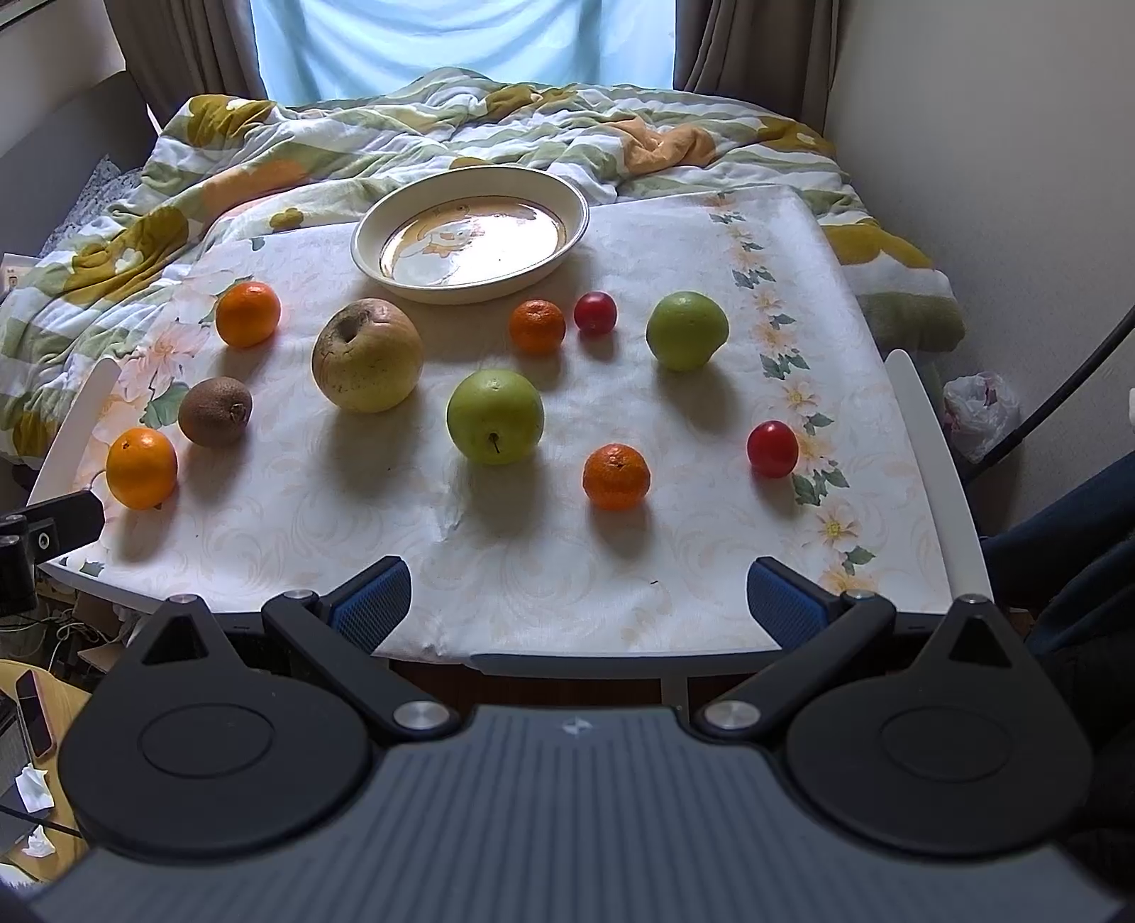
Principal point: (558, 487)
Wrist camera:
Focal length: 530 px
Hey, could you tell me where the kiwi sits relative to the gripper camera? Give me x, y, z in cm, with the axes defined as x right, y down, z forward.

(-23.2, -1.5, 28.5)

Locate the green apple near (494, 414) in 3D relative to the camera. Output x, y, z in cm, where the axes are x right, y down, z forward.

(-4.1, -1.1, 27.6)

